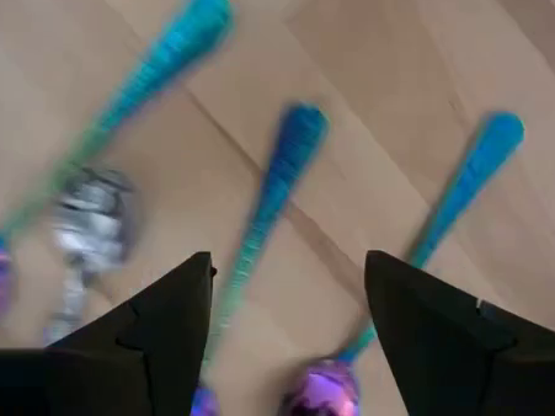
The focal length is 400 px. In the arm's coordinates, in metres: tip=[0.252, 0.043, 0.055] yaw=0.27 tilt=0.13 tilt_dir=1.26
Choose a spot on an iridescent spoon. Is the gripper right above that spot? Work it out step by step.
Iridescent spoon: at (324, 393)
Spot straight below the gripper: (268, 195)
Error right in the picture: about 0.031 m
Error up in the picture: about -0.106 m
Picture right, in the arm's axes = (cos(yaw), sin(yaw)) = (cos(0.27), sin(0.27)) = (0.964, 0.267)
Picture up, in the arm's axes = (-sin(yaw), cos(yaw)) = (-0.267, 0.964)
Move = error right * picture right + error up * picture up = 0.031 * (0.964, 0.267) + (-0.106) * (-0.267, 0.964) = (0.058, -0.094) m
New position = tip + move = (0.252, 0.043) + (0.058, -0.094) = (0.310, -0.051) m
Length of the move = sqrt(0.058^2 + (-0.094)^2) = 0.110 m
Lined up (within 0.02 m)? 0.110 >= 0.02, so no
